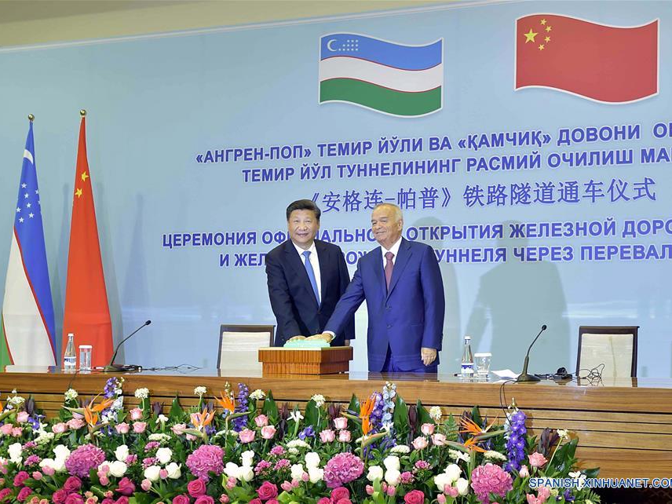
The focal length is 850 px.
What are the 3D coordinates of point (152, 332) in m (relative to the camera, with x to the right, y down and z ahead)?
(-1.36, 0.60, 6.31)

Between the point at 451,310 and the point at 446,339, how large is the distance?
20 centimetres

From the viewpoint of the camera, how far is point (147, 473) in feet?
8.33

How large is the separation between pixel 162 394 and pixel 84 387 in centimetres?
36

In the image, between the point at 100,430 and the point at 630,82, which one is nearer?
the point at 100,430

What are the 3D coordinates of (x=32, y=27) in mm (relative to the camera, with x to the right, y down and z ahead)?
(-2468, -1823, 6894)

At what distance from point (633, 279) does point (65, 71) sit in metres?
4.52

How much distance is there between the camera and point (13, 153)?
6757 mm

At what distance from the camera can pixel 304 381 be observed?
111 inches

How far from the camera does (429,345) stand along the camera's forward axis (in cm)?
392

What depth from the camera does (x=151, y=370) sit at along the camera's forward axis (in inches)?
137

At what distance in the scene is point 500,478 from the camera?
89.4 inches

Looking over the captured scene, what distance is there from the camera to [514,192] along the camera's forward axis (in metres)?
5.46

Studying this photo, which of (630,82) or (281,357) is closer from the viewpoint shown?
(281,357)

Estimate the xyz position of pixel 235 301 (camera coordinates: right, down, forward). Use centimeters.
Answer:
(-72, 36, 613)

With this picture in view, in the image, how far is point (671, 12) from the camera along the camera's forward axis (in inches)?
204

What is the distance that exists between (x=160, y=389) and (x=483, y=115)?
10.9 feet

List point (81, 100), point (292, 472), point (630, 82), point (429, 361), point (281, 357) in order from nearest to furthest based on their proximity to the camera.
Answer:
point (292, 472), point (281, 357), point (429, 361), point (630, 82), point (81, 100)

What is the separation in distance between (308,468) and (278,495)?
0.43 ft

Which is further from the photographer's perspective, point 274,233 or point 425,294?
point 274,233

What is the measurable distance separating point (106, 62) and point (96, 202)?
3.61ft

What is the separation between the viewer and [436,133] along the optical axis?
18.6 feet

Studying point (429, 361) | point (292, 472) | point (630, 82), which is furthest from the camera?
point (630, 82)
